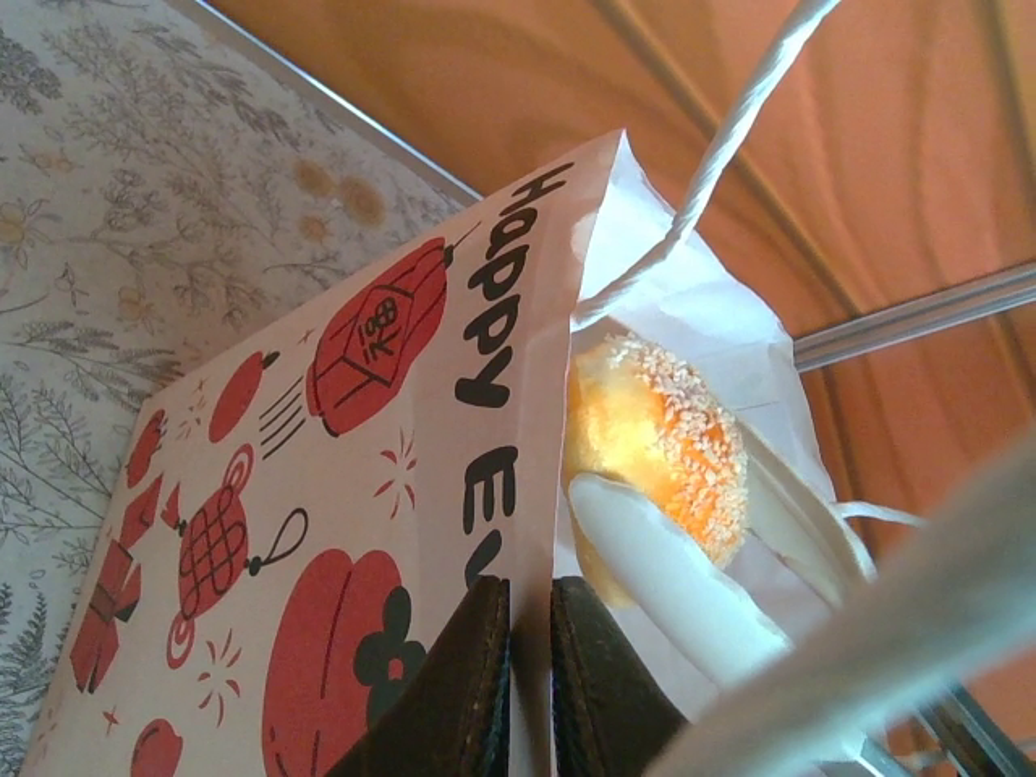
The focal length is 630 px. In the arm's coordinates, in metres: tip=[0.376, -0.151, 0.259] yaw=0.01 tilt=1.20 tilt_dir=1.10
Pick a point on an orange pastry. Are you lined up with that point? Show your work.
Orange pastry: at (649, 429)
Where the gripper would land if lowered vertically: (31, 683)
Gap right in the image ≈ 0.050 m
Gap up in the image ≈ 0.047 m
Image right, in the arm's axes = (cos(yaw), sin(yaw)) = (cos(0.01), sin(0.01)) = (1.000, 0.010)
Image up, in the arm's axes = (-sin(yaw), cos(yaw)) = (-0.010, 1.000)
Move = gap right × image right + gap up × image up = 0.050 × (1.000, 0.010) + 0.047 × (-0.010, 1.000) = (0.050, 0.048) m
Target = tip + move = (0.376, -0.151) + (0.050, 0.048) = (0.426, -0.103) m
Distance to move = √(0.050² + 0.048²) = 0.069 m
Lined up (within 0.02 m)? 0.069 ≥ 0.02, so no
